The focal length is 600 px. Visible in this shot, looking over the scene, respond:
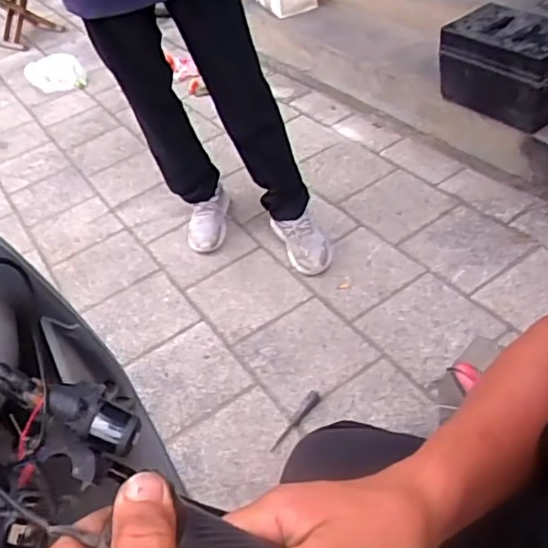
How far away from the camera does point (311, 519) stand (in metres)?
0.33

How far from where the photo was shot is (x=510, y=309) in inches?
51.76

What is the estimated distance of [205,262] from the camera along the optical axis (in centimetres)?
162.3

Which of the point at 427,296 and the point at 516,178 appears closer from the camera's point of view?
the point at 427,296

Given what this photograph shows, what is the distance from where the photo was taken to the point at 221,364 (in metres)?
1.37

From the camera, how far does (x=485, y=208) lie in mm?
1551

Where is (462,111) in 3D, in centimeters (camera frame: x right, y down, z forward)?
(50.9, -43.9, 160.7)

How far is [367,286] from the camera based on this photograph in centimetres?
144.8

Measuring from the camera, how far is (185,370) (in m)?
1.37

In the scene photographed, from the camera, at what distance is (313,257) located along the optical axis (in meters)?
1.53

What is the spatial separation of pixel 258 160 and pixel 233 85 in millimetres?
186

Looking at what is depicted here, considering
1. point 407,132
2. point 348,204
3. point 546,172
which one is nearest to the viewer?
point 546,172

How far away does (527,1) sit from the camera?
1699mm

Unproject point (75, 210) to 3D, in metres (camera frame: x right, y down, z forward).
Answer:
(-0.634, -0.204, 1.914)

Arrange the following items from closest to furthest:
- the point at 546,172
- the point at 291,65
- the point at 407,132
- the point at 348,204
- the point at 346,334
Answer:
the point at 346,334 < the point at 546,172 < the point at 348,204 < the point at 407,132 < the point at 291,65

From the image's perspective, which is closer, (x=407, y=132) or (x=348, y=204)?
(x=348, y=204)

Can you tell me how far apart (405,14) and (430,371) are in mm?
1323

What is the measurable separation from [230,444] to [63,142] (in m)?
1.53

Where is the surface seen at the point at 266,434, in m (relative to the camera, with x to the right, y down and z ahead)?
(-0.015, 0.324, 1.205)

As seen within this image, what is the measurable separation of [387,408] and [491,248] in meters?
0.52

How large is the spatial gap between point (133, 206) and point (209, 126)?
442 millimetres

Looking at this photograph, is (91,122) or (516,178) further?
(91,122)

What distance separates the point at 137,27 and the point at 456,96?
0.83 m
